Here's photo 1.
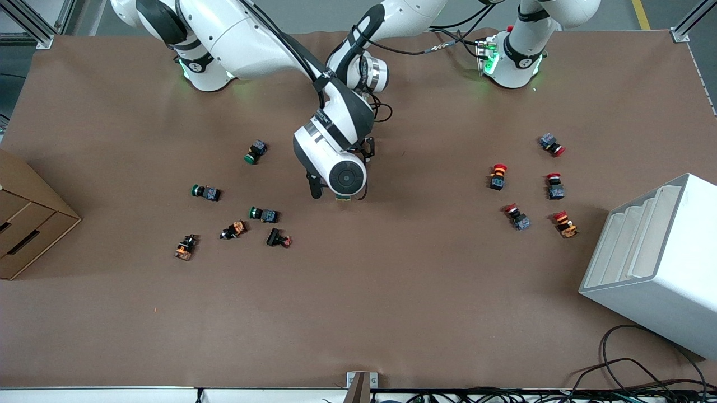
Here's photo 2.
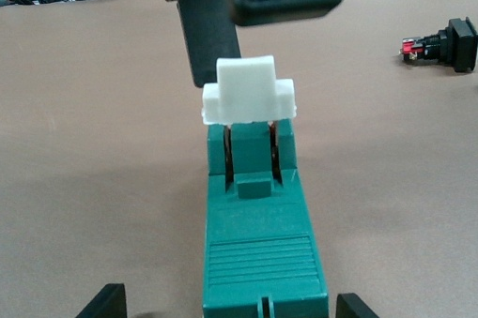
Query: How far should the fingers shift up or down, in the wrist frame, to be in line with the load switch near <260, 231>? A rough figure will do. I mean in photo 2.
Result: 4 cm up relative to the gripper axis.
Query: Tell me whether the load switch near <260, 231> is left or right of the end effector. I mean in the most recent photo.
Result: Right.
